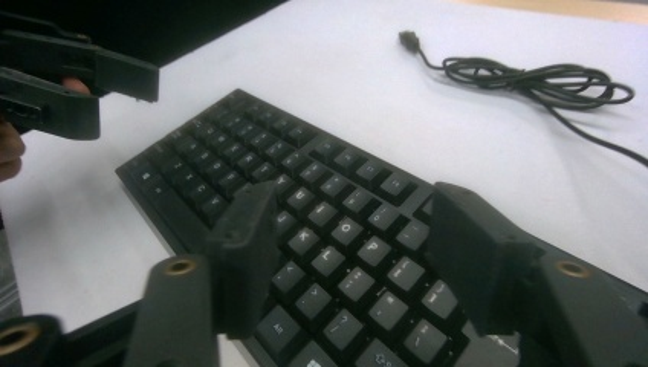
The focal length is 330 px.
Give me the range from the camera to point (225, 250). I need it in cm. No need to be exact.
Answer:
Around 7 cm.
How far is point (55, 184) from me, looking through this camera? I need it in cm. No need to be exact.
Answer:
Around 29 cm.
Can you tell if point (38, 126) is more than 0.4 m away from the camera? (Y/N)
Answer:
N.
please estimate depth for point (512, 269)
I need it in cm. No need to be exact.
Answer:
Around 7 cm.
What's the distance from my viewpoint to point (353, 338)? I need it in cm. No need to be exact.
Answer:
Around 14 cm.
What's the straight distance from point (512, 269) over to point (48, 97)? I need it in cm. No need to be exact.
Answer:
Around 19 cm.
